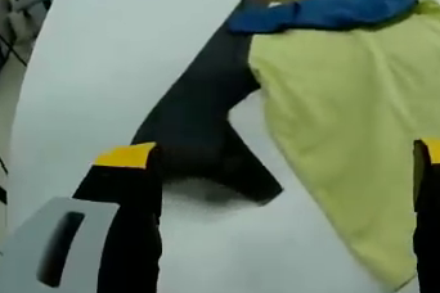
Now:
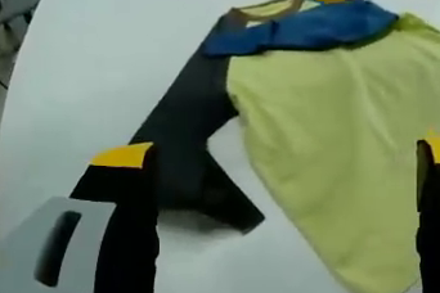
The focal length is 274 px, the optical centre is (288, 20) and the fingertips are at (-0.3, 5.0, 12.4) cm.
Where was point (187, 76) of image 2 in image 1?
[210, 51]
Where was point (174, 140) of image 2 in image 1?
[193, 112]
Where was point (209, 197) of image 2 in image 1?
[228, 164]
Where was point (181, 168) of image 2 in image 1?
[199, 138]
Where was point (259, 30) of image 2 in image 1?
[281, 10]
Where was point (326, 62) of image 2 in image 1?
[346, 41]
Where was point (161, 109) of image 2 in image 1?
[182, 82]
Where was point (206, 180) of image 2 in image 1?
[225, 150]
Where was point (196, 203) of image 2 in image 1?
[215, 172]
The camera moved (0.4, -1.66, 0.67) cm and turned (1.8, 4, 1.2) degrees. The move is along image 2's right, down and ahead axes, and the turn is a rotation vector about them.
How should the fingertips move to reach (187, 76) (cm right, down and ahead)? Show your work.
Same point in image 1: (210, 51)
Lens distortion: too large to triangulate
Estimated depth ≈ 31.0 cm
Right of the camera ≈ -12.2 cm
Down from the camera ≈ 6.8 cm
From the fingertips = (right, down, depth) − fingertips = (-12.2, 6.8, 31.0) − (-0.3, 5.0, 12.4) = (-11.9, 1.8, 18.6) cm
Between the fingers? no
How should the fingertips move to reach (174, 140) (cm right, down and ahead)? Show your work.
Same point in image 1: (193, 112)
Lens distortion: too large to triangulate
Estimated depth ≈ 22.5 cm
Right of the camera ≈ -10.8 cm
Down from the camera ≈ 11.4 cm
From the fingertips = (right, down, depth) − fingertips = (-10.8, 11.4, 22.5) − (-0.3, 5.0, 12.4) = (-10.5, 6.4, 10.1) cm
Between the fingers? no
